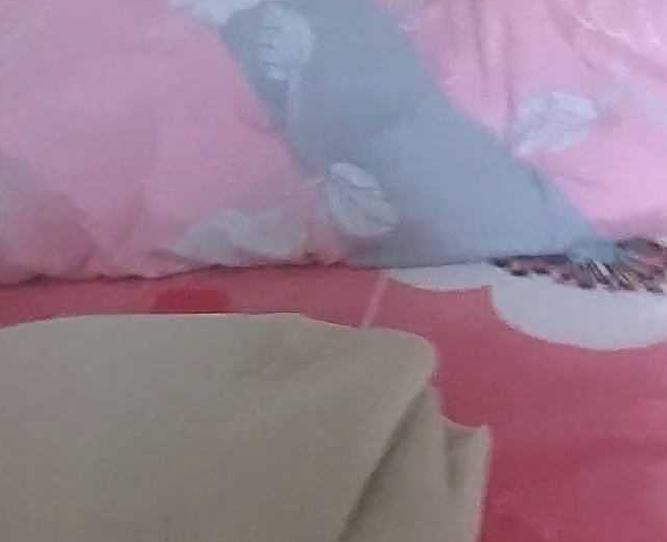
Query: Give me the depth of the spot at pixel (280, 85).
Result: 45.9 centimeters.
Query: Can you tell how far the spot at pixel (143, 56) is from the camera?
Result: 47.6 centimeters.
Query: Along the viewing direction, how far away is the spot at pixel (222, 231)?
Result: 45.8 centimeters.
Query: Taking depth into account, what's the distance between the spot at pixel (298, 40) and the spot at pixel (280, 85)?
Result: 3.2 centimeters.
